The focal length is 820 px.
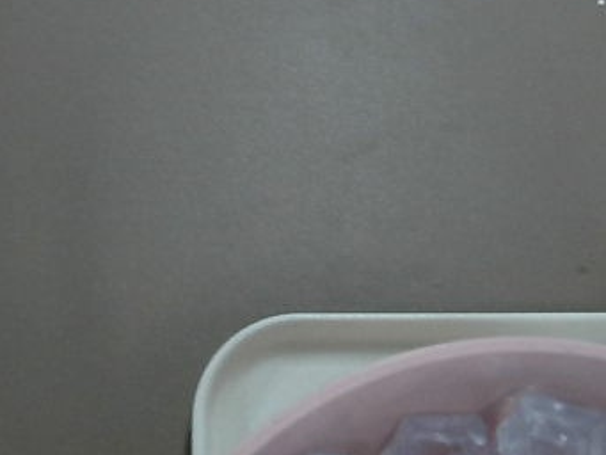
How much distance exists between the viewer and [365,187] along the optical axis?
0.31 metres

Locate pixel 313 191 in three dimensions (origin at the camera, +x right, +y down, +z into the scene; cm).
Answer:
(0.4, -1.4, 30.8)

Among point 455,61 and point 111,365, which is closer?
point 111,365

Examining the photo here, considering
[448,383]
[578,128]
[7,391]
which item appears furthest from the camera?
[578,128]

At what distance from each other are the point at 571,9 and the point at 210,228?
0.595 ft

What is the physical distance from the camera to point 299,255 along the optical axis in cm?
29.7

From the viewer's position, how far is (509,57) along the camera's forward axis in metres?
0.34

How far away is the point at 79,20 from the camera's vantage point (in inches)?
12.82

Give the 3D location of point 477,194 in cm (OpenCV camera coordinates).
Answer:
(6.6, -1.2, 31.4)

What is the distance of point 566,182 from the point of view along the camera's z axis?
12.61 inches

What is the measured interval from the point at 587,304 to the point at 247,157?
135 millimetres

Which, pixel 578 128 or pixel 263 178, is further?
pixel 578 128

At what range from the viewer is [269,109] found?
0.32 meters

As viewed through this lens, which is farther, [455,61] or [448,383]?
[455,61]

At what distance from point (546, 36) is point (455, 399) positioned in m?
0.20

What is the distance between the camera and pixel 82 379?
0.27m

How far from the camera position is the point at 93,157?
0.995 ft

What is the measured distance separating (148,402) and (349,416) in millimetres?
96

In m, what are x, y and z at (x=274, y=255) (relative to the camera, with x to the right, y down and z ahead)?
(-0.010, 0.010, 0.296)

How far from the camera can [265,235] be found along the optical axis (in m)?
0.30

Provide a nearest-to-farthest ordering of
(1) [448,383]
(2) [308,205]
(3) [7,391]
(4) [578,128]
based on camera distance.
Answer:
(1) [448,383]
(3) [7,391]
(2) [308,205]
(4) [578,128]

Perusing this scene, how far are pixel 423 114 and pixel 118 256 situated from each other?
13.0 cm

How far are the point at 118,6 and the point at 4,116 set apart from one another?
0.07m
